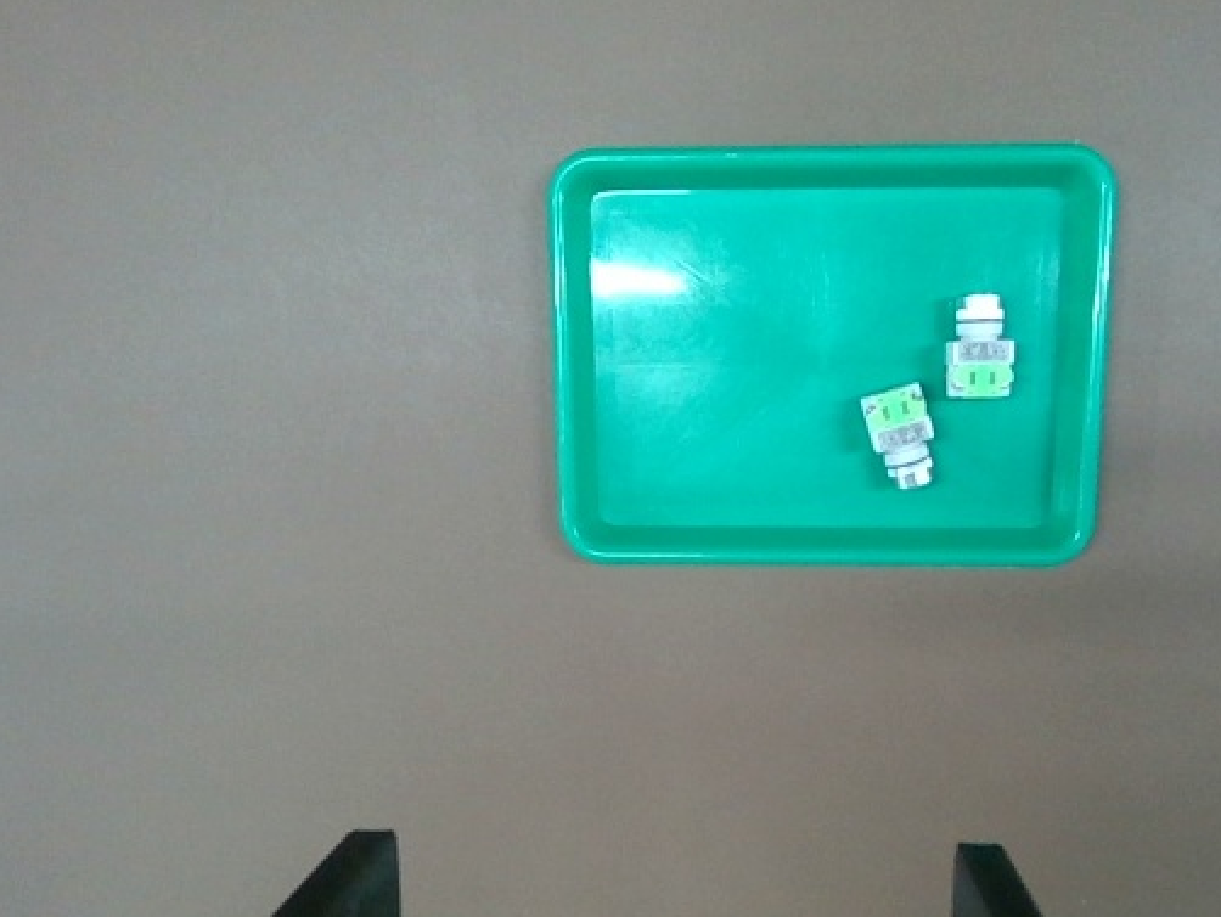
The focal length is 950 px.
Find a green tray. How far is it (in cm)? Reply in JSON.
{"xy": [743, 288], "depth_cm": 59.4}
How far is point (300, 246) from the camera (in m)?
0.598
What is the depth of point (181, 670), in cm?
66.0
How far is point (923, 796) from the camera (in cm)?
65.8
